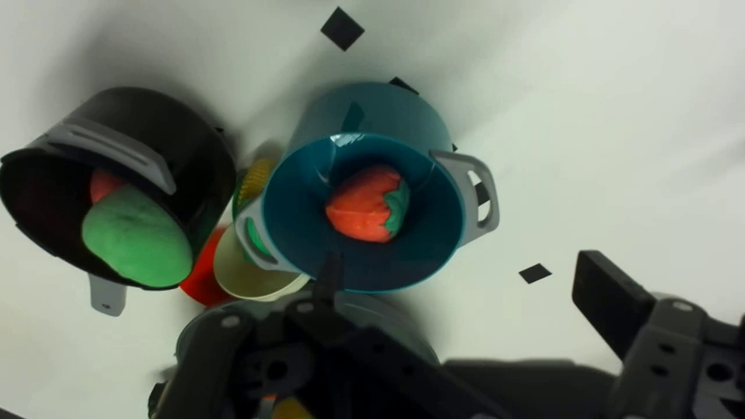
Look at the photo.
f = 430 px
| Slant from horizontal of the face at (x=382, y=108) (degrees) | 86 |
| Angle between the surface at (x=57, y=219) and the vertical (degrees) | 29 |
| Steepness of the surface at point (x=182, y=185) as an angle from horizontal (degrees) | 82 |
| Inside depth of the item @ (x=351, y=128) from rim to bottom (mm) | 79 |
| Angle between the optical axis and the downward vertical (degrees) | 38 |
